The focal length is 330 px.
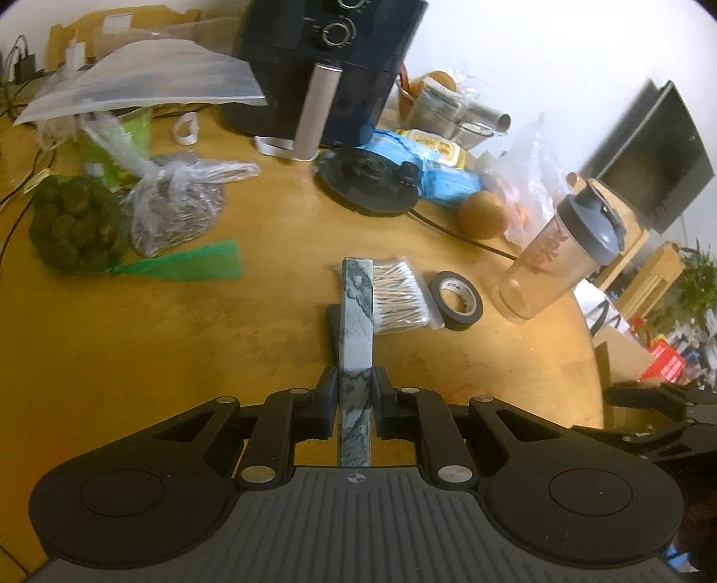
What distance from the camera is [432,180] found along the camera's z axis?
45.2 cm

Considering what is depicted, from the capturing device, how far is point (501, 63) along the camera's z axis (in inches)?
25.57

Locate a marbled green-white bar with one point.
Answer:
(356, 323)

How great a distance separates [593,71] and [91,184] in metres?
1.208

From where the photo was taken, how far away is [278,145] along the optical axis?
1.322ft

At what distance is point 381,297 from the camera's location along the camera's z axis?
304mm

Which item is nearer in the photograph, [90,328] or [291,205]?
[90,328]

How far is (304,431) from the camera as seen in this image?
0.093 meters

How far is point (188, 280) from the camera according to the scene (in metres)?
0.266

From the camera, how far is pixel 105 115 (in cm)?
19.7

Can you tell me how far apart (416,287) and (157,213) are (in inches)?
10.50

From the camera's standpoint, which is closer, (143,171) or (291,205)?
(143,171)

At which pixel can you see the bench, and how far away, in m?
(179, 341), 0.234 m

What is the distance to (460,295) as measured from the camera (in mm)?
375

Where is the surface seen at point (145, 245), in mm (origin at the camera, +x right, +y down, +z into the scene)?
(-194, -49, 256)

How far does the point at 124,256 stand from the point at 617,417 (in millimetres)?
639

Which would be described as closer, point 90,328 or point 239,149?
point 90,328

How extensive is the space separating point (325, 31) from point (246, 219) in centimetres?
23.7

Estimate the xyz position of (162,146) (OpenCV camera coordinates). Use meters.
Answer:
(-0.257, -0.201, 0.348)
